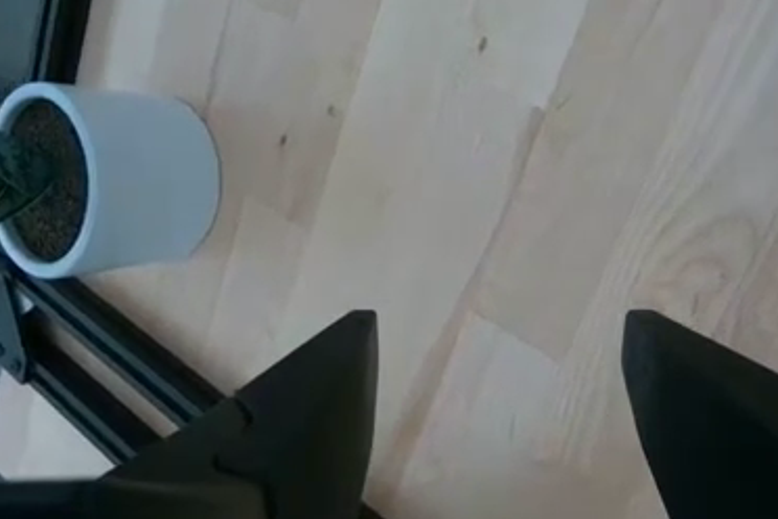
- required lateral move for the potted plant at pixel (88, 176): left
